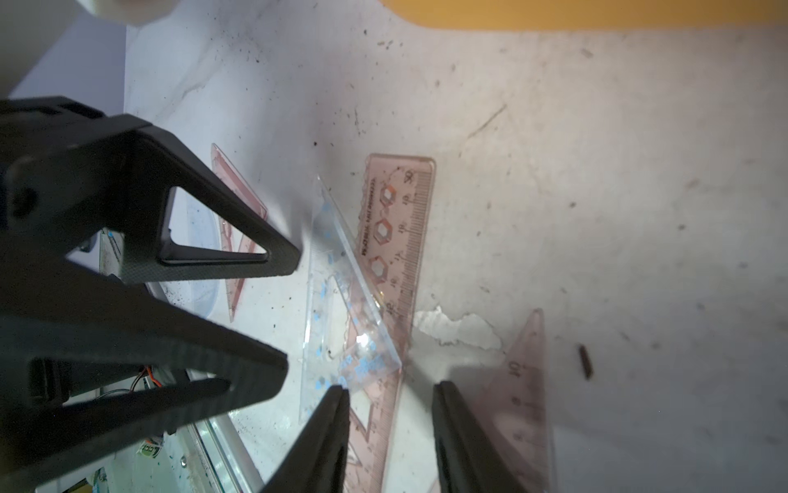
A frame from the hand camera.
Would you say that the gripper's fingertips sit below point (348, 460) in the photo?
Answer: No
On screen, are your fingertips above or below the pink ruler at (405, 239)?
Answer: Below
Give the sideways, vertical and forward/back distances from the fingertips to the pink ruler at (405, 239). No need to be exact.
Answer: Right 0.01 m / up 0.04 m / forward 0.03 m
